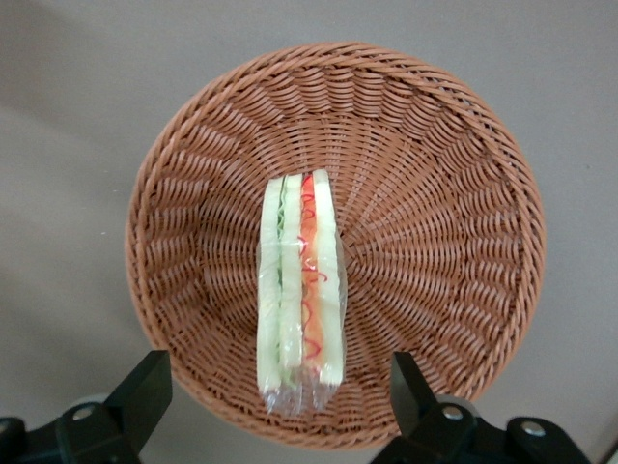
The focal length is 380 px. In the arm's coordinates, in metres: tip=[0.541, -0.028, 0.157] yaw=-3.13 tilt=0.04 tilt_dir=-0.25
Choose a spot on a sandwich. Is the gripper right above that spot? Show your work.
Sandwich: pixel (298, 290)
Where the gripper would land: (293, 315)
Error right in the image ≈ 0.003 m
Error up in the image ≈ 0.011 m
Image right, in the arm's axes = (cos(yaw), sin(yaw)) = (cos(-3.13), sin(-3.13)) = (-1.000, -0.012)
Image up, in the arm's axes = (-sin(yaw), cos(yaw)) = (0.012, -1.000)
Move = error right × image right + error up × image up = 0.003 × (-1.000, -0.012) + 0.011 × (0.012, -1.000) = (-0.003, -0.011) m
Goal = tip + move = (0.541, -0.028) + (-0.003, -0.011) = (0.538, -0.039) m
Distance to move = √((-0.003)² + (-0.011)²) = 0.011 m
Lined up (within 0.02 m)? 0.011 < 0.02, so yes
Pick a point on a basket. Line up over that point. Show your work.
Basket: pixel (444, 243)
Where the gripper would land: (293, 315)
Error right in the image ≈ 0.113 m
Error up in the image ≈ 0.026 m
Image right, in the arm's axes = (cos(yaw), sin(yaw)) = (cos(-3.13), sin(-3.13)) = (-1.000, -0.012)
Image up, in the arm's axes = (-sin(yaw), cos(yaw)) = (0.012, -1.000)
Move = error right × image right + error up × image up = 0.113 × (-1.000, -0.012) + 0.026 × (0.012, -1.000) = (-0.113, -0.027) m
Goal = tip + move = (0.541, -0.028) + (-0.113, -0.027) = (0.428, -0.055) m
Distance to move = √((-0.113)² + (-0.027)²) = 0.116 m
Lined up already (within 0.02 m)? 0.116 ≥ 0.02, so no
